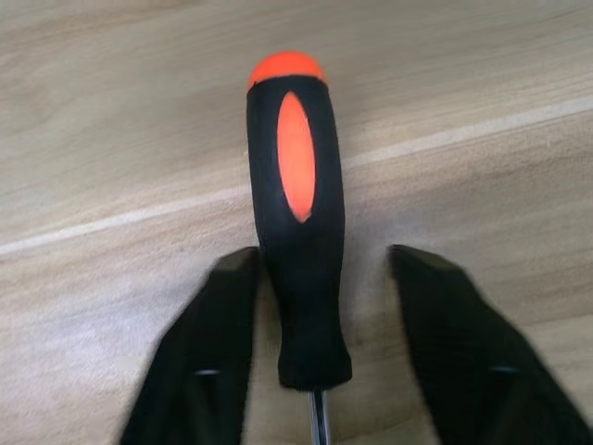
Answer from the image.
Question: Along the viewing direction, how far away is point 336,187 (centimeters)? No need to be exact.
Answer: 9 centimeters

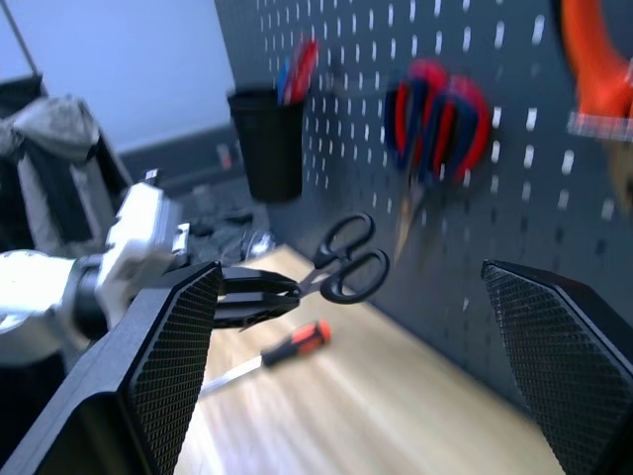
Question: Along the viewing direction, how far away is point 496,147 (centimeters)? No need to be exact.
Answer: 25 centimeters

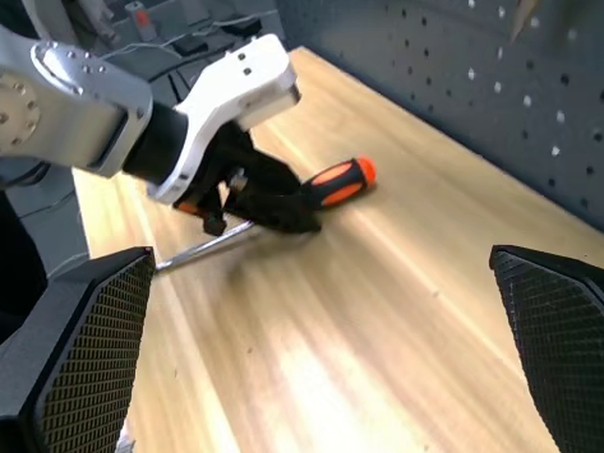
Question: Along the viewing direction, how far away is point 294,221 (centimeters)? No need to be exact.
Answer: 35 centimeters

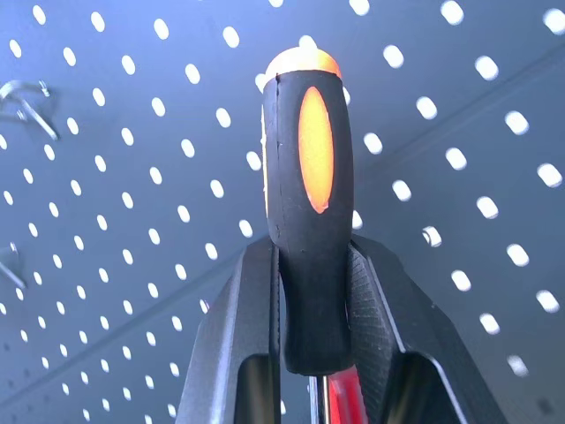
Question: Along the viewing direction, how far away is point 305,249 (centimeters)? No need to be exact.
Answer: 8 centimeters

